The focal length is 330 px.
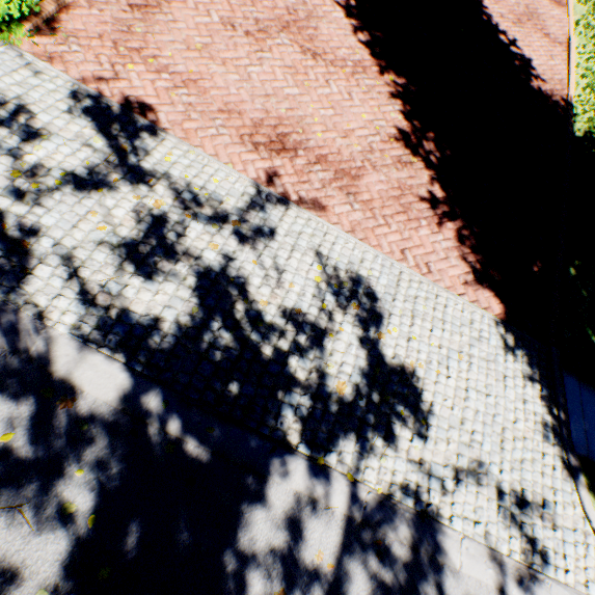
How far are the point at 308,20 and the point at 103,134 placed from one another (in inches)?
195

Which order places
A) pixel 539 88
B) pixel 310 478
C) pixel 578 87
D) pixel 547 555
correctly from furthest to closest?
pixel 578 87 > pixel 539 88 > pixel 547 555 > pixel 310 478

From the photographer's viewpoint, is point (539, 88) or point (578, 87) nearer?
point (539, 88)

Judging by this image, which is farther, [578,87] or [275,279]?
[578,87]

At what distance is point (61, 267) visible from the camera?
3.76 metres

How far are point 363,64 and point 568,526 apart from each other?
8515mm

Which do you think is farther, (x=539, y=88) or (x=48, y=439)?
(x=539, y=88)

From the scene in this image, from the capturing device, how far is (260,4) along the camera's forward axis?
21.0 feet

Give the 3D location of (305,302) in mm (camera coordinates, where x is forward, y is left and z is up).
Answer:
(4616, -119, -64)

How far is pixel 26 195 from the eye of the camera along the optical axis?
390cm

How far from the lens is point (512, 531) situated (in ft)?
14.4

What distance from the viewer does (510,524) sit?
173 inches

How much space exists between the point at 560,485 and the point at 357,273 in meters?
4.16

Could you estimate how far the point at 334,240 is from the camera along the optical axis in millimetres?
5275

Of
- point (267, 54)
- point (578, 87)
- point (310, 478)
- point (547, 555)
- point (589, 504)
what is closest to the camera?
point (310, 478)

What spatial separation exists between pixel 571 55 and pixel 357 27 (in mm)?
6924

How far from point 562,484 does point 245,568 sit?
15.0 ft

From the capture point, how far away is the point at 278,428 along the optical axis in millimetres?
3904

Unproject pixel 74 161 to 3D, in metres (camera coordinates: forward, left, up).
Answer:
(4.27, 2.93, 1.79)

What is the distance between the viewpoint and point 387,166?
20.1ft

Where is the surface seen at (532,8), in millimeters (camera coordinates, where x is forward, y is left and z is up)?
(9658, -6950, 8553)

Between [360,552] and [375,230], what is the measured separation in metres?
4.41

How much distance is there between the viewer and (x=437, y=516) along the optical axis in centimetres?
414
